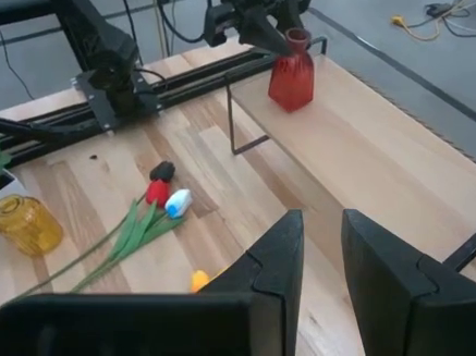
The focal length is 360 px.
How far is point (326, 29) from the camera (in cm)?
269.3
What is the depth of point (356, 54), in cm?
248.2
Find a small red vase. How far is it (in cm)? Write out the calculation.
Location: (291, 89)
Endpoints: (290, 29), (290, 111)
Apparent size = 111 - 29 = 82 px
True size: about 11.6 cm
Depth = focal length * true size / apparent size = 360 * 11.6 / 82 = 50.9 cm
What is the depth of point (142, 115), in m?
0.72
